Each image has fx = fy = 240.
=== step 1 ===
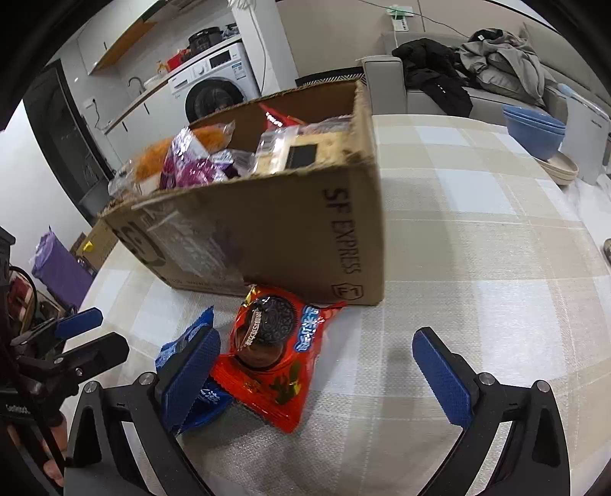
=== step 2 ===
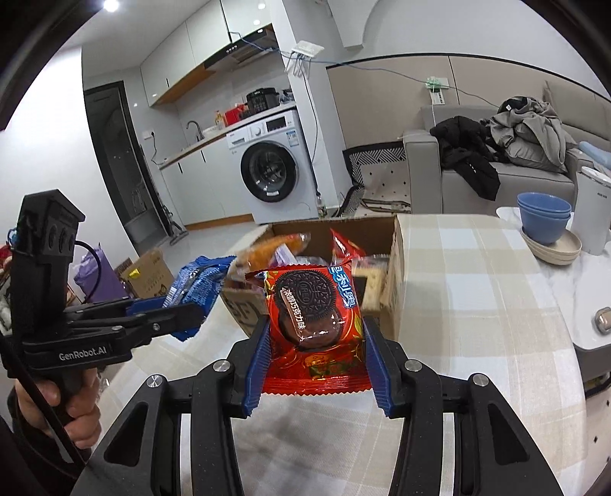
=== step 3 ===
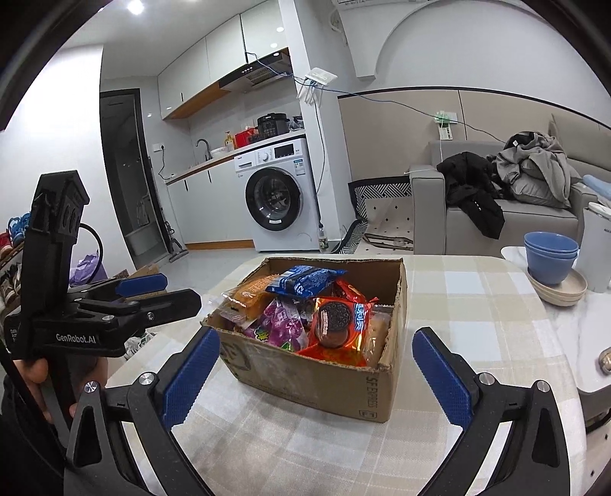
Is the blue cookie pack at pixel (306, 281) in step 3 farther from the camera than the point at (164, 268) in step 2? No.
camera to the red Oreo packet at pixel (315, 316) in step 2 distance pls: 4.4 in.
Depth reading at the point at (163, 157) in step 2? 83.4 in.
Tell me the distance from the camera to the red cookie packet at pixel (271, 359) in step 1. 4.6 in.
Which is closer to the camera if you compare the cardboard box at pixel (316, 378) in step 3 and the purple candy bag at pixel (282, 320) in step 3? The cardboard box.
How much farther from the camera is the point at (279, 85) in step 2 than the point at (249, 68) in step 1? 24.7 in.
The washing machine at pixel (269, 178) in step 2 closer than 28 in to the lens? No.
